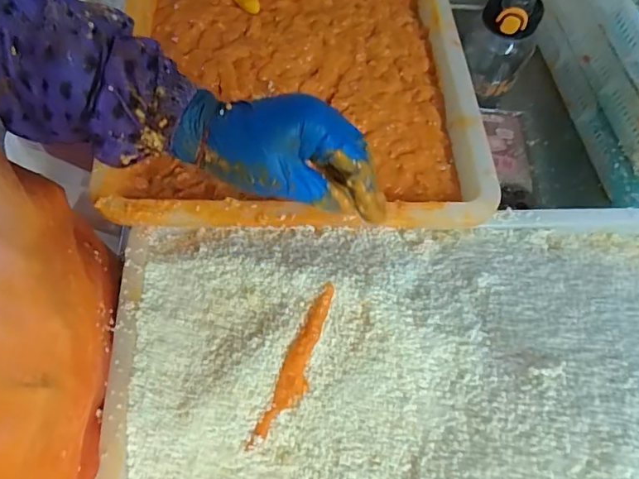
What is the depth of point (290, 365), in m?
0.386
